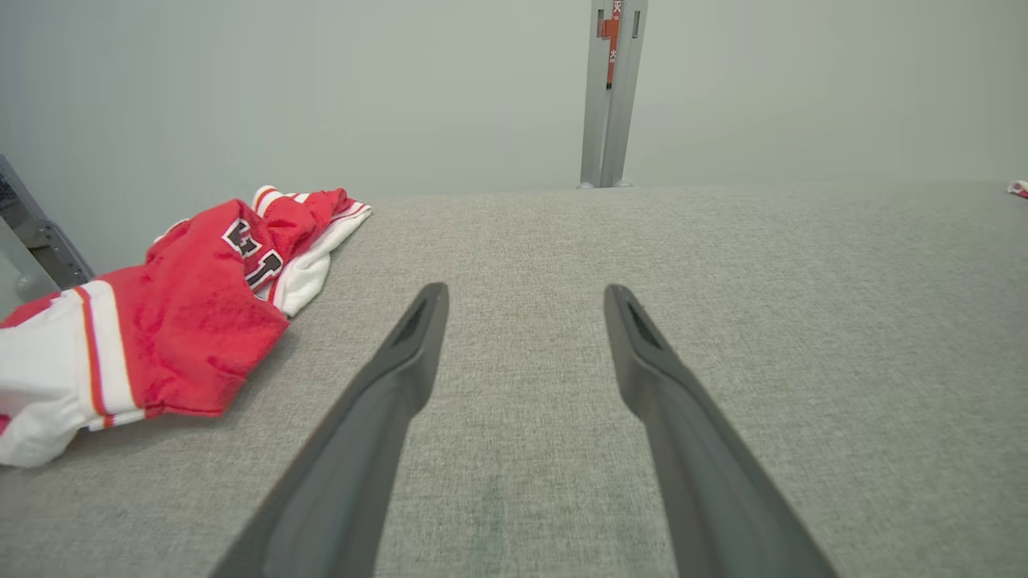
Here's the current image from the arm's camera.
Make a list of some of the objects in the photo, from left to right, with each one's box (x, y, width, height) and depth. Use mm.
- red and white garment: [0, 187, 370, 279]; 177 mm
- metal post: [578, 0, 70, 189]; 565 mm

